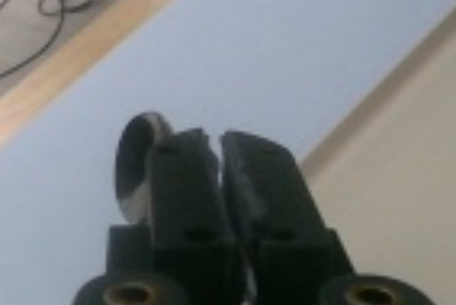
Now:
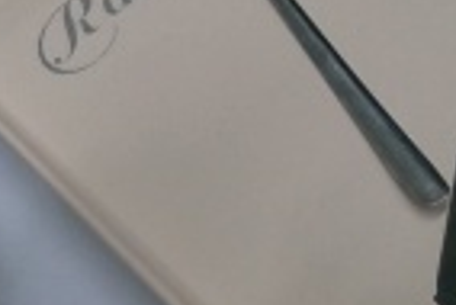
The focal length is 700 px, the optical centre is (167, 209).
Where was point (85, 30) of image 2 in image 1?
out of view
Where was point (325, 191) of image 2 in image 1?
out of view
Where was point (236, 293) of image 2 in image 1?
out of view
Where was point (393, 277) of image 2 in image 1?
out of view
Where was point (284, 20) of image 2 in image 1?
out of view
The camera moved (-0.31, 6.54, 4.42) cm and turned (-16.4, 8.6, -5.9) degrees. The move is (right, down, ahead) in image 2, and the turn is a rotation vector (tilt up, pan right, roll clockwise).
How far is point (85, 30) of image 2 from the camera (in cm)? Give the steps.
Match in image 1: out of view, so can't triangulate
Depth by eye ≈ 24.8 cm
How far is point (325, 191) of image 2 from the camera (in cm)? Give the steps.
Match in image 1: out of view, so can't triangulate
Depth by eye ≈ 19.7 cm
